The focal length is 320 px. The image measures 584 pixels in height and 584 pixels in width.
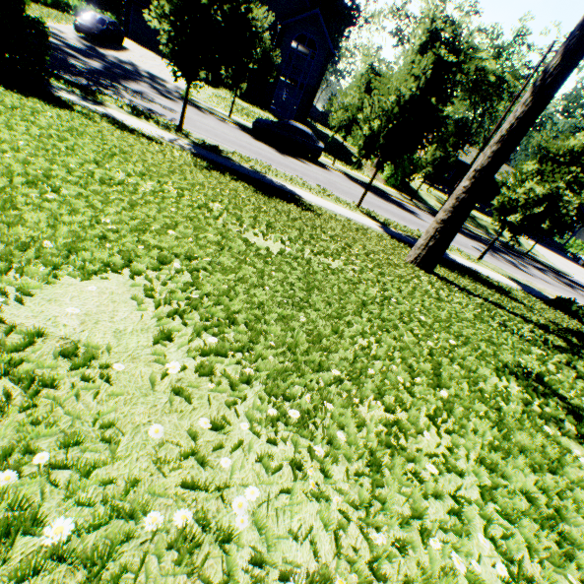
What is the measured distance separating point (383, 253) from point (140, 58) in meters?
29.4

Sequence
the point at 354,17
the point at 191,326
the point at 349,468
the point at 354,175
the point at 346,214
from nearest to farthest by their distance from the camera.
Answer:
the point at 349,468 → the point at 191,326 → the point at 346,214 → the point at 354,175 → the point at 354,17

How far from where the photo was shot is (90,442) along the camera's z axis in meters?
1.50

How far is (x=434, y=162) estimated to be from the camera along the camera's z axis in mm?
23122

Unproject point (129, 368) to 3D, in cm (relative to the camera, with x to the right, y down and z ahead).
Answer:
(-101, 48, 195)

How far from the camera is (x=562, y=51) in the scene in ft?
21.2

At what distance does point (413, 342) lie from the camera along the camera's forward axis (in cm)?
386

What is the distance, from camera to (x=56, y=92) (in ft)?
33.4

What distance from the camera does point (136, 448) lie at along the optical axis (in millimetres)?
1563

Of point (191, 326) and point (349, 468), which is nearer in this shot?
point (349, 468)

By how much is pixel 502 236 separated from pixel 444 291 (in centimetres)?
3156

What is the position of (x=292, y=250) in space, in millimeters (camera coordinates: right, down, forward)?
(2, -684, 5257)

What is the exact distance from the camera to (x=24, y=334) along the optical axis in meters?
1.86

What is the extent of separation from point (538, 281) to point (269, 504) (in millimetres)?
23178

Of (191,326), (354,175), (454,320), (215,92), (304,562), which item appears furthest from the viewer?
(215,92)

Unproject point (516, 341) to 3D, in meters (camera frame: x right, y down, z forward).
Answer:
(4.13, 0.91, 5.77)

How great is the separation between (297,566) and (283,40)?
3624 centimetres

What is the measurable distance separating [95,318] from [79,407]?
2.48 feet

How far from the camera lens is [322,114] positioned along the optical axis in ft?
216

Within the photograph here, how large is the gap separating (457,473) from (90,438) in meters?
2.37

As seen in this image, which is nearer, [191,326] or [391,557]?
[391,557]

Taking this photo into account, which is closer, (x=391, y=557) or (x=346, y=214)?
(x=391, y=557)

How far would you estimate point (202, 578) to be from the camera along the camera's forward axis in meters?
1.22
